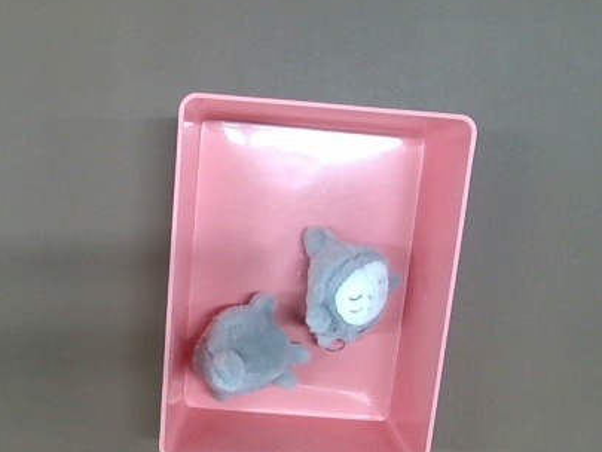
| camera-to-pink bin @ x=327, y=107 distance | 47.2 centimeters |
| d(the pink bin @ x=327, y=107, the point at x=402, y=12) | 15.6 centimeters |
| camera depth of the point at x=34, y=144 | 54.2 centimeters |
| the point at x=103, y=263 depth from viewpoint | 56.1 centimeters |
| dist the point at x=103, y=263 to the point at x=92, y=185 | 7.9 centimeters |
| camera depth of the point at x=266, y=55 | 55.5 centimeters |
